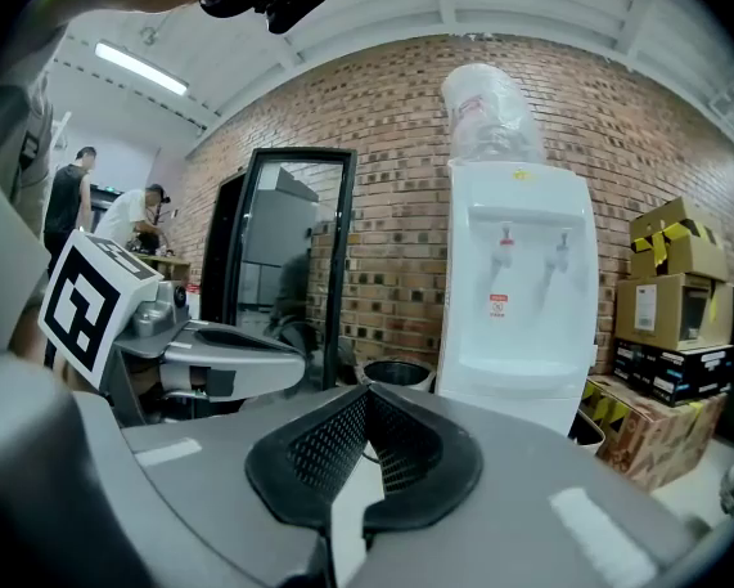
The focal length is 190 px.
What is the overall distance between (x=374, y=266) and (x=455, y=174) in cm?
53.7

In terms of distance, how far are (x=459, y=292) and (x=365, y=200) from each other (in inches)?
27.77

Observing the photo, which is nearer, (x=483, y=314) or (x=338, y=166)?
(x=483, y=314)

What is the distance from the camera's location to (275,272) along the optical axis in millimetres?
618

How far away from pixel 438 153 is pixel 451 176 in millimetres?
576

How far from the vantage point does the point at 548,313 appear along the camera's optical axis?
0.285 m

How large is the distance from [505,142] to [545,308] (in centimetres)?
37.3

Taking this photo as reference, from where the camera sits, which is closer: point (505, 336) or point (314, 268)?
point (505, 336)

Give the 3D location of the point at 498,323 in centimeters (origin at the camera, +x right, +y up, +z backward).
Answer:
(24.7, -5.7, -32.3)

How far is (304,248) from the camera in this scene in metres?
0.622

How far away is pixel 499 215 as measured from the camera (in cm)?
30.0

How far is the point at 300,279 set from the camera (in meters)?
0.638

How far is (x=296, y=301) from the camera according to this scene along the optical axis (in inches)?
25.82

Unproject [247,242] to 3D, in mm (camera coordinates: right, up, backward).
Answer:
(-401, 171, -580)

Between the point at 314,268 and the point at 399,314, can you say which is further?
the point at 399,314

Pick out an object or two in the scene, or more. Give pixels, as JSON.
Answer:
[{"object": "bottle", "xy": [485, 104]}]

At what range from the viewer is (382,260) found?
0.816 meters

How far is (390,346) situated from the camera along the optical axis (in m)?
0.798
